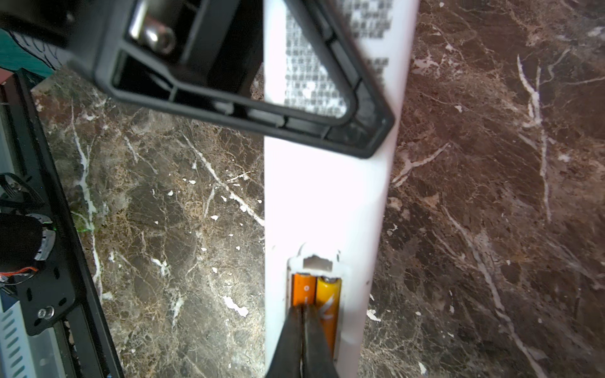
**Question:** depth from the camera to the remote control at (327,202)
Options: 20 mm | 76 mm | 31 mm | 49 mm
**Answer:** 76 mm

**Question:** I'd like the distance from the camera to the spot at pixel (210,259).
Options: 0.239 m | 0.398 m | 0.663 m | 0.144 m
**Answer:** 0.239 m

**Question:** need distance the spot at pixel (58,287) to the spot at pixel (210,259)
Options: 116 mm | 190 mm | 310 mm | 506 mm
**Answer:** 190 mm

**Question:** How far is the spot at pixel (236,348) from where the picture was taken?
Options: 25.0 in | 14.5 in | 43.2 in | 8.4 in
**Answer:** 8.4 in

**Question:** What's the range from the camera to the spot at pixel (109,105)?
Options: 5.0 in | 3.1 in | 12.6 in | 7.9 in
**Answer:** 12.6 in

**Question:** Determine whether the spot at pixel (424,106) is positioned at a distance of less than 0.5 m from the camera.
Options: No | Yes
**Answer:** Yes

